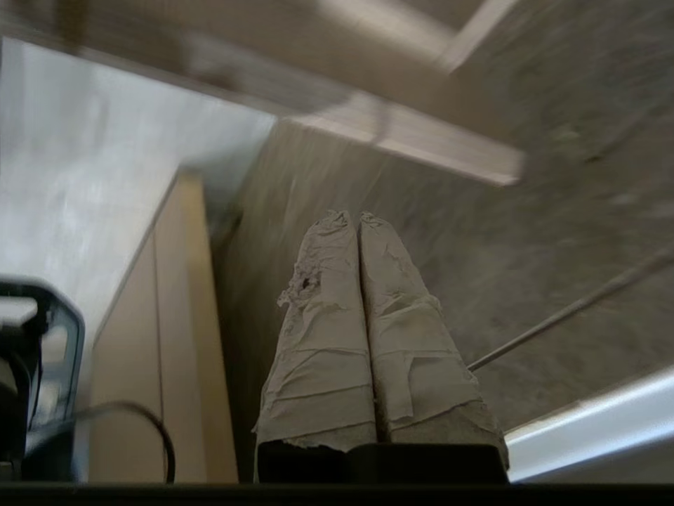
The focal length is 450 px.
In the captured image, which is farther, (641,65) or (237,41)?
(641,65)

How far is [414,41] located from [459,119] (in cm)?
5.4

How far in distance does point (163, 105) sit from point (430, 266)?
1.654 feet

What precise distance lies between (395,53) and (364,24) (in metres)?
0.02

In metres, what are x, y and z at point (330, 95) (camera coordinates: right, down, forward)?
(-0.003, -0.068, 0.194)

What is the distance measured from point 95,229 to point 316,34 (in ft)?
2.67

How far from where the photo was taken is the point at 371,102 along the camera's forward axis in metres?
0.20

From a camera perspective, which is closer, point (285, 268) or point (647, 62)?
point (647, 62)

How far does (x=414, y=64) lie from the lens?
0.819 ft

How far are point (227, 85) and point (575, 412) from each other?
0.29m

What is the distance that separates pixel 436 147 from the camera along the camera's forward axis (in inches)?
9.22

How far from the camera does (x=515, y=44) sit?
1.139 ft

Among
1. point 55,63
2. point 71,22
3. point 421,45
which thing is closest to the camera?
point 71,22

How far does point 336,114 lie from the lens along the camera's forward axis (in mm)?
199

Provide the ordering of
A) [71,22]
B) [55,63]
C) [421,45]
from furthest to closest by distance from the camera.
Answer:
[55,63]
[421,45]
[71,22]

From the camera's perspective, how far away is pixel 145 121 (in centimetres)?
70.1

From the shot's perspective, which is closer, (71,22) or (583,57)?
(71,22)

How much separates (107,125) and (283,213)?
0.31 meters

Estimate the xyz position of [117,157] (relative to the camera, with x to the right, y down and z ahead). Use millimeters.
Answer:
(-371, -161, 746)

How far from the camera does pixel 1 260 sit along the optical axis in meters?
0.87

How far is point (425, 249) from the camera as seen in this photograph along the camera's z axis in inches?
16.82

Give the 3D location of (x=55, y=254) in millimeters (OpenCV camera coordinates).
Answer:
(-579, 3, 898)

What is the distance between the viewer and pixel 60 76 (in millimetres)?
603
